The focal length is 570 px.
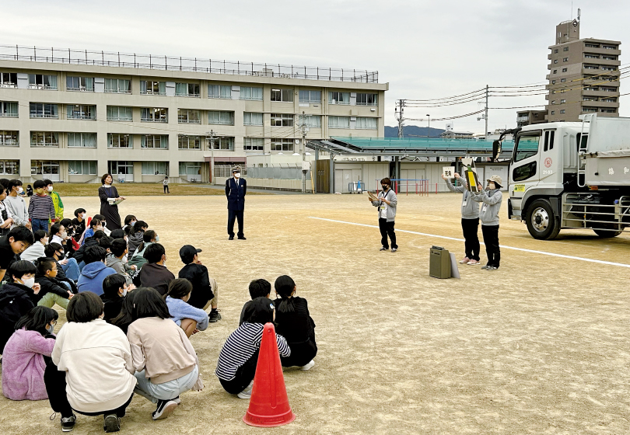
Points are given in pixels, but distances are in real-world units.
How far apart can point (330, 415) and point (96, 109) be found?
70.7m

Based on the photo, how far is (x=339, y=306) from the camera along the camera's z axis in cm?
826

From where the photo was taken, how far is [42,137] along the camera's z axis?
67.8 metres

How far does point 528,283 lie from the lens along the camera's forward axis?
32.3ft

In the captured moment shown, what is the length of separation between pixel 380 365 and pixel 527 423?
1673 millimetres

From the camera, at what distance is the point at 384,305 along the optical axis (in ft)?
27.2

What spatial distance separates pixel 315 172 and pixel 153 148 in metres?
28.1

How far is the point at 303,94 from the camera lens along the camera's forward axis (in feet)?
254

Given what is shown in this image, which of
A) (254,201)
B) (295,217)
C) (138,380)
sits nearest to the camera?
(138,380)

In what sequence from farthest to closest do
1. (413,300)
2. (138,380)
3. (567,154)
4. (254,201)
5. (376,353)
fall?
(254,201) → (567,154) → (413,300) → (376,353) → (138,380)

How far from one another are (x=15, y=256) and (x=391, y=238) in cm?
867

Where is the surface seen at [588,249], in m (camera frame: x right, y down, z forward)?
(6.78, 0.80, 14.18)

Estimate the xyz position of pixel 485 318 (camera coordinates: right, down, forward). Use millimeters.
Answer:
(2247, 1336, 7527)

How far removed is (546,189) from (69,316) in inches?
563

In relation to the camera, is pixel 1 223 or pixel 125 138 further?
pixel 125 138

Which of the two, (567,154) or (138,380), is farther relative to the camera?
(567,154)

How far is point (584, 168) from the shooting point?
50.3 feet

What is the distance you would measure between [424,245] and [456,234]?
118 inches

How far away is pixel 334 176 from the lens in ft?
167

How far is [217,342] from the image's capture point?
6.59 m

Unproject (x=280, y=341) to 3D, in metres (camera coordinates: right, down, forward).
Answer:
(-0.31, 1.12, 5.18)

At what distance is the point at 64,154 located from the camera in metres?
67.9

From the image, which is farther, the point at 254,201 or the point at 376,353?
the point at 254,201
